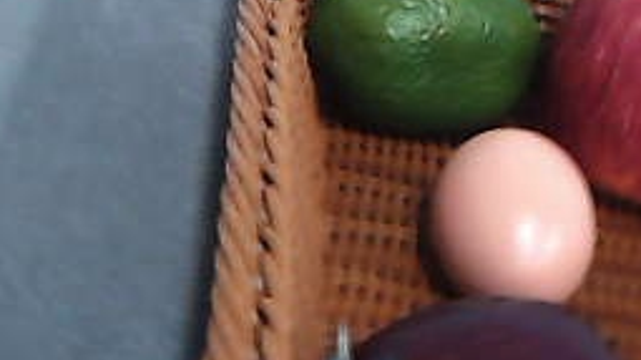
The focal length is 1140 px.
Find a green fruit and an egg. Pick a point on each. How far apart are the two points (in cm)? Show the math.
Green fruit: pixel (426, 36), depth: about 34.1 cm
Egg: pixel (509, 200), depth: about 29.4 cm
Difference across the image: about 5.0 cm
Depth difference = 34.1 - 29.4 = 4.7 cm
Distance = sqrt(difference across the image^2 + depth difference^2) = sqrt(5.0^2 + 4.7^2) = 6.9 cm
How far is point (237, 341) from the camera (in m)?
0.204
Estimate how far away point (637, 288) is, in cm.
34.6
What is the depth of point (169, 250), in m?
0.311
